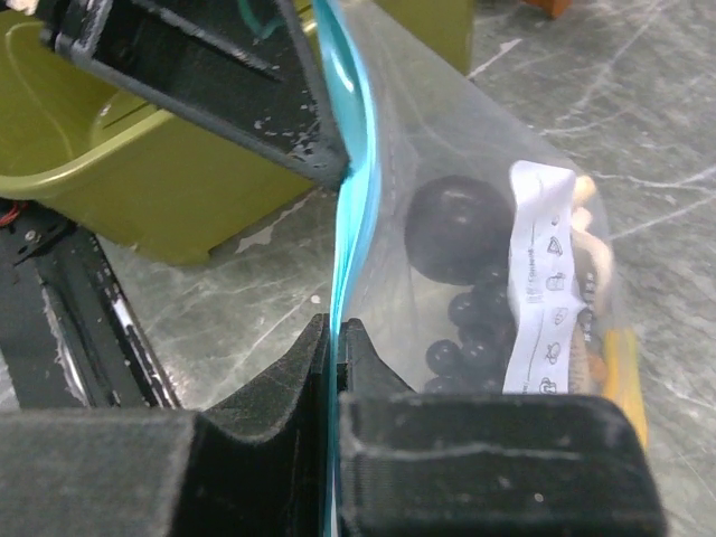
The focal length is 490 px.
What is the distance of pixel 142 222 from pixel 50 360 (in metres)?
0.18

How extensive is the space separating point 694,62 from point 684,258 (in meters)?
0.18

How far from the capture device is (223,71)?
14.6 cm

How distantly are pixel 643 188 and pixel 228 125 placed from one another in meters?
0.34

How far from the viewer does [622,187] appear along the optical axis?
0.37 m

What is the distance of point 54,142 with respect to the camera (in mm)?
402

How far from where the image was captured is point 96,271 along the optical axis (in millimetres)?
450

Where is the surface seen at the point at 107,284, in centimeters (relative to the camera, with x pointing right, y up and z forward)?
(-22.9, -1.5, 44.2)

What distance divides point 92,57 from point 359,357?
0.11 m

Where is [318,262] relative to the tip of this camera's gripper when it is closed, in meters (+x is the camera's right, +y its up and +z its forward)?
(-0.027, 0.023, 0.253)

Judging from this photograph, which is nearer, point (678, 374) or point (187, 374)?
point (678, 374)

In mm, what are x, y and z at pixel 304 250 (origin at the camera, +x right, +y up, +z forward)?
(-45, 16, 410)

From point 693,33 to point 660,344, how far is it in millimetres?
283

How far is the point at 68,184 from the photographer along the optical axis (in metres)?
0.27

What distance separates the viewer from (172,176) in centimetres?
31.1

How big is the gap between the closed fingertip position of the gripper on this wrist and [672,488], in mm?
262

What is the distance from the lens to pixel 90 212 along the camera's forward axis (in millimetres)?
307

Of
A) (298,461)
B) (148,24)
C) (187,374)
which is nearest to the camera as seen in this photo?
(298,461)

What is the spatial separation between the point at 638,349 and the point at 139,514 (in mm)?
355

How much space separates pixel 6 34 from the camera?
0.41m

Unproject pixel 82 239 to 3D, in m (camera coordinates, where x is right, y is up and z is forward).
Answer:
(-0.269, 0.028, 0.471)

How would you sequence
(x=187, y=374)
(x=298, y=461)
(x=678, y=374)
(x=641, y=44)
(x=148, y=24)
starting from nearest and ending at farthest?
(x=298, y=461) < (x=148, y=24) < (x=678, y=374) < (x=187, y=374) < (x=641, y=44)

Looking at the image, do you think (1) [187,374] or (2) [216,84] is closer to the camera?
(2) [216,84]

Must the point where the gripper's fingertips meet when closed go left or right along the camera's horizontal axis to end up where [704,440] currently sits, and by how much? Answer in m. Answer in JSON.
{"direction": "right", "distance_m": 0.216}

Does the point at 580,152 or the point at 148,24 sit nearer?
the point at 148,24

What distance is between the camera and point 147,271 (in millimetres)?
439

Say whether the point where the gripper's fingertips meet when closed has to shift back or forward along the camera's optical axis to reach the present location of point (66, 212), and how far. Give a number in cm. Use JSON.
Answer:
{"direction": "forward", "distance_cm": 15.4}
